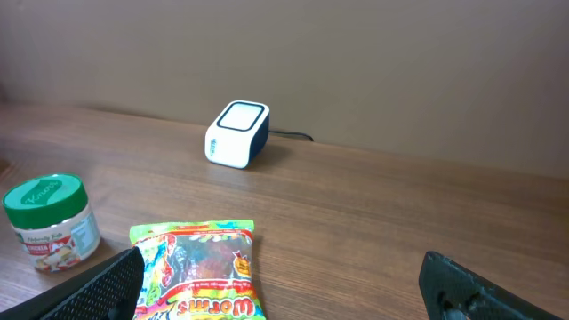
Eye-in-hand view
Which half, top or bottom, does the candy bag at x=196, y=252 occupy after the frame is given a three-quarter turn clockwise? Bottom
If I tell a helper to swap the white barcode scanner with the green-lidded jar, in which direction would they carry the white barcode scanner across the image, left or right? Left
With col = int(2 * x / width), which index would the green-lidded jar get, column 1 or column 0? Column 0
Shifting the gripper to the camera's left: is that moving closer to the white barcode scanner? Yes
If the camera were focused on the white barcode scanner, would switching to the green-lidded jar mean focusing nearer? Yes
